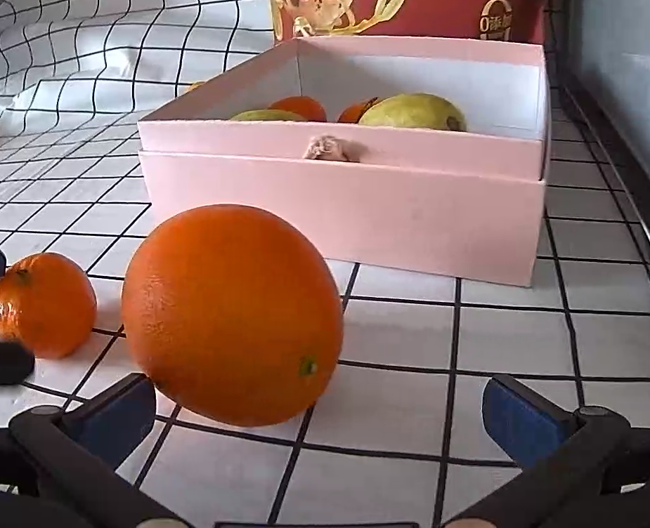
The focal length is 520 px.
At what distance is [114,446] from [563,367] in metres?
0.155

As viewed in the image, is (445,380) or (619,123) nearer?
(445,380)

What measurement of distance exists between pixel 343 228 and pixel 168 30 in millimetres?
398

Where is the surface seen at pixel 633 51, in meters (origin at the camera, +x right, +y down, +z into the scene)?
(0.172, -0.117, 0.238)

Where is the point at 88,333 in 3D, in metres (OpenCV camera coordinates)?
(-0.107, 0.032, 0.220)

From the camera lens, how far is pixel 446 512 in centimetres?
13.9

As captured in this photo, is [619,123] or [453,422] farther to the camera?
[619,123]

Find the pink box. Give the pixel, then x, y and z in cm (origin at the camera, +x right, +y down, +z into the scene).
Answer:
[344,201], at (0.9, -2.7, 23.0)

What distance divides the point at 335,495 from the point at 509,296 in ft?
0.380

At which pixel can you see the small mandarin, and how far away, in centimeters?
[42, 305], 19.1 centimeters

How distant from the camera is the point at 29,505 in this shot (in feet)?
0.180

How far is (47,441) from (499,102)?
36.4 centimetres

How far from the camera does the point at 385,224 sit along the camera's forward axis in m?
0.228

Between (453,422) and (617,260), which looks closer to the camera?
(453,422)

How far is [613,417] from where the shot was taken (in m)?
0.083

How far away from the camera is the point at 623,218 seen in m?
0.257

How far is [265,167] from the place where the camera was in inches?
9.29

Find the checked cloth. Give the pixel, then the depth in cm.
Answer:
[486, 344], 19.5 cm

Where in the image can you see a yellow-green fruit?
[412, 110]

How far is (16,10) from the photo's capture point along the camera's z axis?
55.5cm

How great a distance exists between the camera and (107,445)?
9.9 centimetres
